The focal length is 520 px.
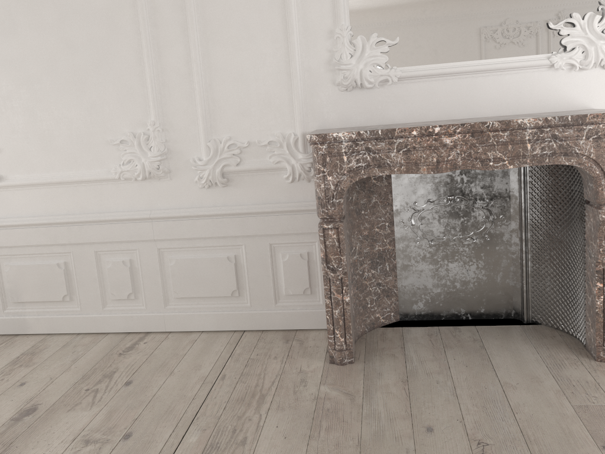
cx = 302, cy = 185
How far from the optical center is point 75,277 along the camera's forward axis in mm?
3451

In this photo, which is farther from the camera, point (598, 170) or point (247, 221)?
point (247, 221)

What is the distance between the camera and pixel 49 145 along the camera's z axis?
3.34m

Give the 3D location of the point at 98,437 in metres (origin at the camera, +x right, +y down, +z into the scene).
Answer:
(-0.91, 1.12, 2.33)

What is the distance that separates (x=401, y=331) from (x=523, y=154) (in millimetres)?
1301

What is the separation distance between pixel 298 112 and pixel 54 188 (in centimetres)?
168

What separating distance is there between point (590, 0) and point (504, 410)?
213 cm

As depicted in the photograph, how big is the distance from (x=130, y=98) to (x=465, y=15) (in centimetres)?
203

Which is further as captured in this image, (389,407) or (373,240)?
(373,240)

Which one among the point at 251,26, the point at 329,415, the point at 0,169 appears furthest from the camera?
the point at 0,169

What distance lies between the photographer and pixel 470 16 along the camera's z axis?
2872 mm

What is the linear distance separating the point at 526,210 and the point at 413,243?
2.23 feet

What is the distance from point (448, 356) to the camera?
2794 millimetres

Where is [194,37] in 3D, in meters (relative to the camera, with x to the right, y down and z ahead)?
(-0.64, -0.87, 3.07)

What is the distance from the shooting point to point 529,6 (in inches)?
111

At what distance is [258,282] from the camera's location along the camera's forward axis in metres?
3.27

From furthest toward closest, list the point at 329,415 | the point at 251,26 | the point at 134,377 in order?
the point at 251,26, the point at 134,377, the point at 329,415

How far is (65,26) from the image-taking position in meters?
3.20

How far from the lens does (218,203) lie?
324 centimetres

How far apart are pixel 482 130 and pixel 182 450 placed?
196 cm

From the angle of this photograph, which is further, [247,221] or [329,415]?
[247,221]

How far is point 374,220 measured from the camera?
314 centimetres

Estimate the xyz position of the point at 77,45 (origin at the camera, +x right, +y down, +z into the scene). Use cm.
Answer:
(-139, -86, 321)
